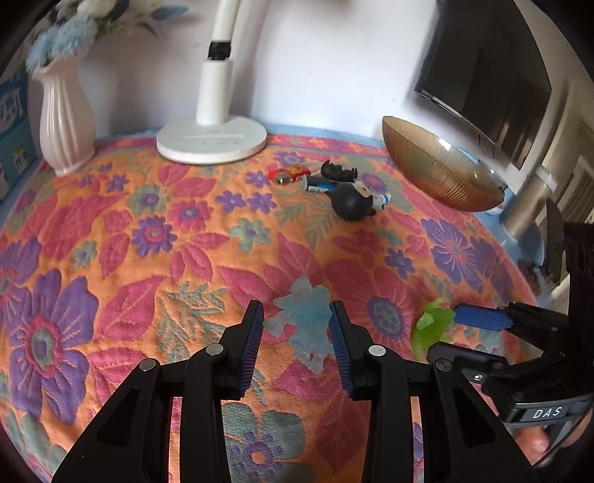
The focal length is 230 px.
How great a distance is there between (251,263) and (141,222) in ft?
0.34

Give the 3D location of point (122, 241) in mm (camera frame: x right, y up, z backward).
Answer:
(-136, 5, -143)

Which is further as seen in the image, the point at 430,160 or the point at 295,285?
the point at 430,160

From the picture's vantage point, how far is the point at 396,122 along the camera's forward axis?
376 millimetres

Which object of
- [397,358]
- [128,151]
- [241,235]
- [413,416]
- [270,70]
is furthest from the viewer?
[270,70]

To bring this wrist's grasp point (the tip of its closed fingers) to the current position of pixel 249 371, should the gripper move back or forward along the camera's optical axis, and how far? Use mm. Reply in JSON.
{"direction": "back", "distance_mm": 52}

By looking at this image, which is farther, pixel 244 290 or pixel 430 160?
pixel 430 160

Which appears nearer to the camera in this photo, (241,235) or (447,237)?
(241,235)

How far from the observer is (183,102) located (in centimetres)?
30.6

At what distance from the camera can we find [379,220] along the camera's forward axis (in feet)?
0.77

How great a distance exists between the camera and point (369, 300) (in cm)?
16.1

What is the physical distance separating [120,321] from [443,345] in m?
0.20

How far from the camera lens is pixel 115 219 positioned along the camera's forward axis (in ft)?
0.51

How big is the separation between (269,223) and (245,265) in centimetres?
4.9

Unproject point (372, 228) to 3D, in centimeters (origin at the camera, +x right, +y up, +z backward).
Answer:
(8.0, 2.0, -22.1)

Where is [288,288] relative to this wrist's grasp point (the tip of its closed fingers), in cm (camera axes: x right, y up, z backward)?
(-0.3, 0.7, -2.3)

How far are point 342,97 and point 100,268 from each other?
19.27 inches

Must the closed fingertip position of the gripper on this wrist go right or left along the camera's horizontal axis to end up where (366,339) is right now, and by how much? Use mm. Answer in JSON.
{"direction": "right", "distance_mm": 30}

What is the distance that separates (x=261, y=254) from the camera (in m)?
0.17

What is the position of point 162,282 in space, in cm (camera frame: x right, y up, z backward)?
(-8.8, -2.3, -13.3)

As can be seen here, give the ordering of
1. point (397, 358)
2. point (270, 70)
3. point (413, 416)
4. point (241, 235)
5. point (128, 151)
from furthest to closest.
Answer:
point (270, 70), point (128, 151), point (241, 235), point (413, 416), point (397, 358)

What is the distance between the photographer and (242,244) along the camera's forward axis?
0.17 m

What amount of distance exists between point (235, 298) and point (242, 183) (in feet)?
0.43

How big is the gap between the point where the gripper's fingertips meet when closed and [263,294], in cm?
2.6

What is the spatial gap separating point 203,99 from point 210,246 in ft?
0.77

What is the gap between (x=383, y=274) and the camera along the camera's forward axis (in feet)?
0.60

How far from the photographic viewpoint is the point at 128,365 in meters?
0.09
